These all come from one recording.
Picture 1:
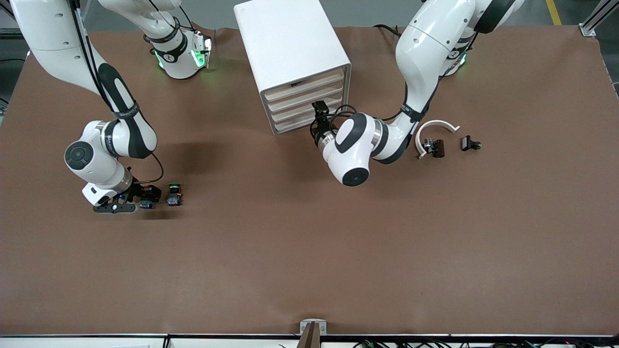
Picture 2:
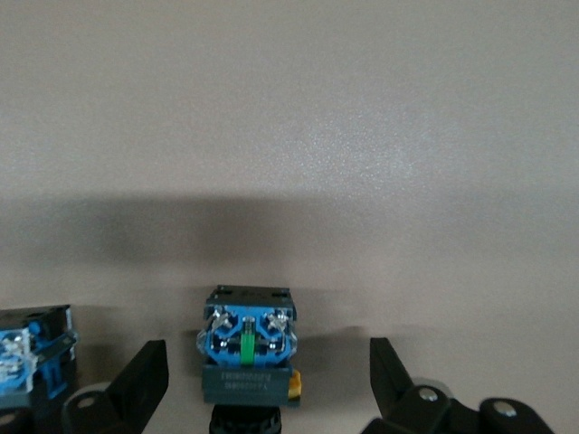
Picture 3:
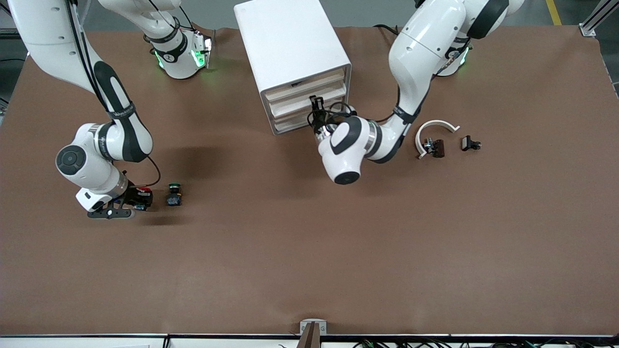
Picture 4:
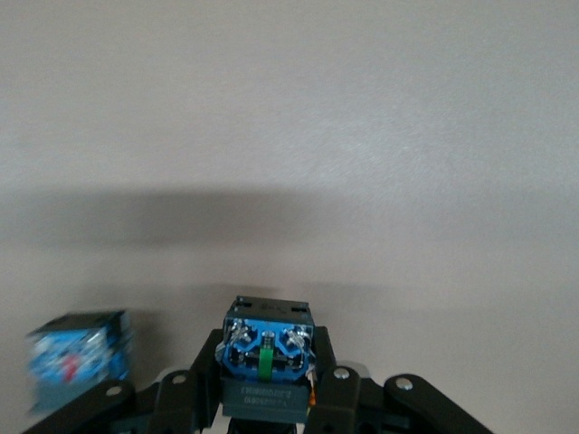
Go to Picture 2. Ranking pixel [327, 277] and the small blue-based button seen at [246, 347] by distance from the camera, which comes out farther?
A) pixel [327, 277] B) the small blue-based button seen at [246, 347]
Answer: A)
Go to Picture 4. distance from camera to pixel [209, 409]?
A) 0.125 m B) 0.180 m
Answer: A)
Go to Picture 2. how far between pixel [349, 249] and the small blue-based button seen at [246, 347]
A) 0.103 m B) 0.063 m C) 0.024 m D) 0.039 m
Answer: B)
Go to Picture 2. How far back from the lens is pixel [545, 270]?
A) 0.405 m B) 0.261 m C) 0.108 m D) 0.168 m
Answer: D)
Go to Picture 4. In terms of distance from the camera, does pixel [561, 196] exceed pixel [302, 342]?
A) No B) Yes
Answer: B)
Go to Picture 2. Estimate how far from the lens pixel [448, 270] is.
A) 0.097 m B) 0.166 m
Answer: B)
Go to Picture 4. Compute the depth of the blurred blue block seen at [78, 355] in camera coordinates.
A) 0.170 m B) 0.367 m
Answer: A)
